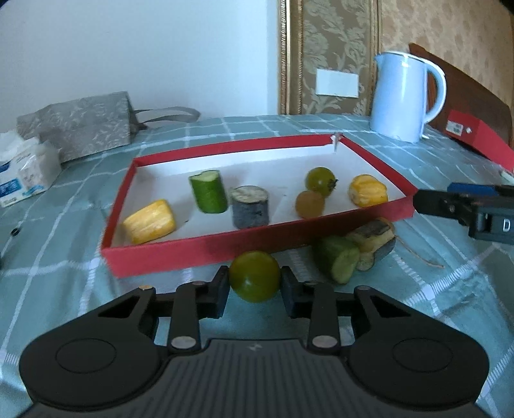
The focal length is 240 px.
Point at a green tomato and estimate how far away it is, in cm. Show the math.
Position in the image: (254, 273)
Endpoints: (254, 251), (254, 302)
Span in pixels = 302 − 251 = 51 px
Actual span ≈ 3.0 cm
Depth = focal length × actual span ÷ span in pixels = 240 × 3.0 ÷ 51 = 14.1 cm
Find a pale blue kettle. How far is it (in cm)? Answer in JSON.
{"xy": [400, 115], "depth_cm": 48.2}
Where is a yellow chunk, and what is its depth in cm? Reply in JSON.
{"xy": [154, 221], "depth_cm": 20.1}
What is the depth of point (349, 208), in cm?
25.2
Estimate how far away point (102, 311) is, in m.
0.069
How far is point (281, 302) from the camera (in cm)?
16.0
